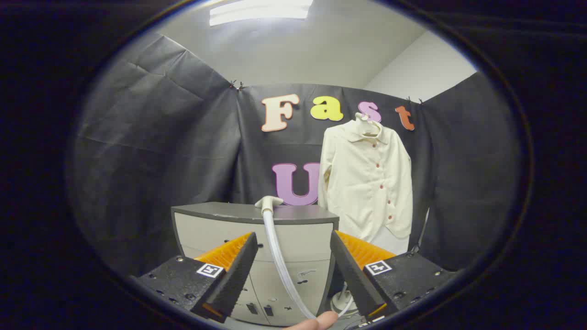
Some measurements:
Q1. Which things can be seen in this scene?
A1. In view are a hanging shirt, a cabinet, a white tool with a pale hose, colourful letters, black sheeting, a ceiling light, gripper fingers with square markers, and some human fingertips.

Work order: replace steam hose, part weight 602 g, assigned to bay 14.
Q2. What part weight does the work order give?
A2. The work order gives a part weight of 602 g.

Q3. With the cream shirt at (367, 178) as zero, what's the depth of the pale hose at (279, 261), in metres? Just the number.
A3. -0.268

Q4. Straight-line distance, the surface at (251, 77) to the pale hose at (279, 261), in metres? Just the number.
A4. 2.573

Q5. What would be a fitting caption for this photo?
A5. A gripper's view of a cream shirt hanging beside a cabinet, with colourful letters on a black backdrop.

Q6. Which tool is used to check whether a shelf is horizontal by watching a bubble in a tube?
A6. A spirit level

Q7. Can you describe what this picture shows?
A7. Seen through a round fisheye view, two orange and black gripper fingers point toward a pale cabinet with a hose-fed white tool on top, next to a hanging button-up shirt in front of black sheeting.

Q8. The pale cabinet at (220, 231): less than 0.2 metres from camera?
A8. No

